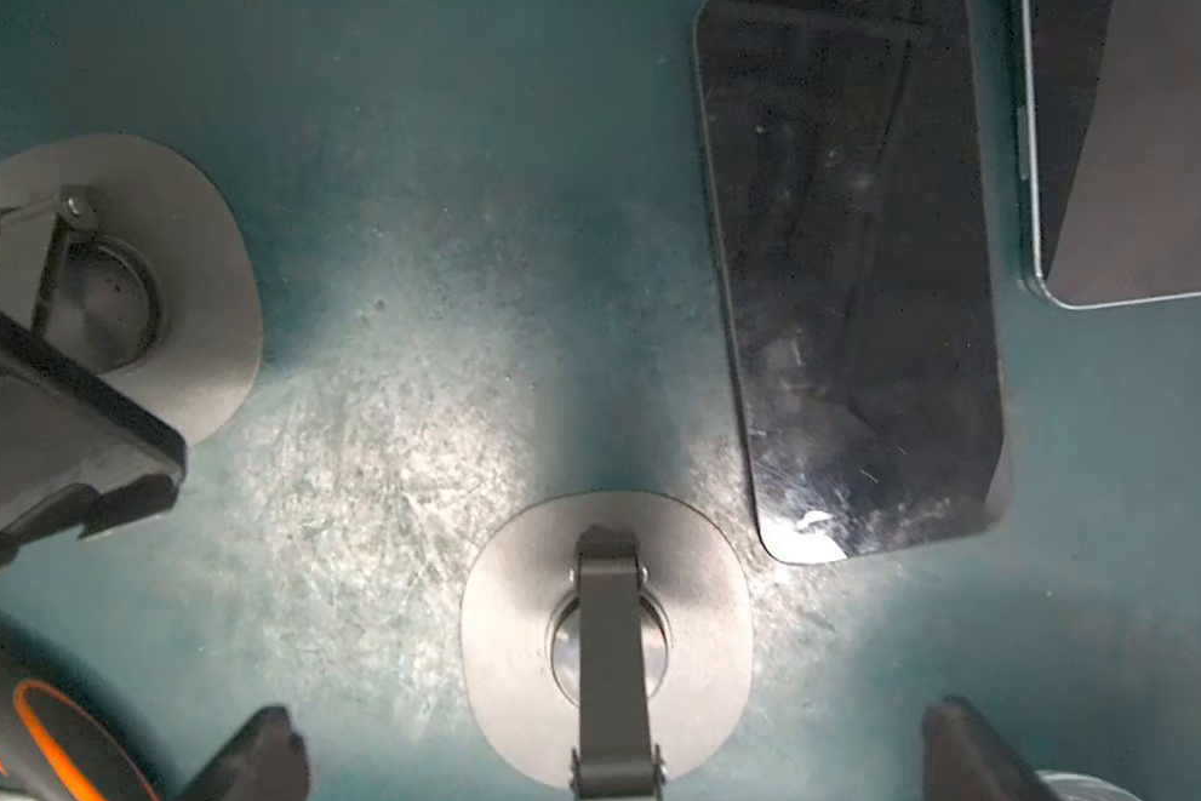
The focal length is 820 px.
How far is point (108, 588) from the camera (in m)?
0.230
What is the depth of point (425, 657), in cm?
23.4
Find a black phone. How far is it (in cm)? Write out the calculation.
Location: (835, 79)
Edges: (723, 273), (987, 245)
Apparent size = sqrt((987 - 723)**2 + (273 - 245)**2) = 265 px
Actual size ~ 7.1 cm
Distance from the camera = focal length * actual size / apparent size = 820 * 7.1 / 265 = 22.0 cm
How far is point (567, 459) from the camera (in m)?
0.228
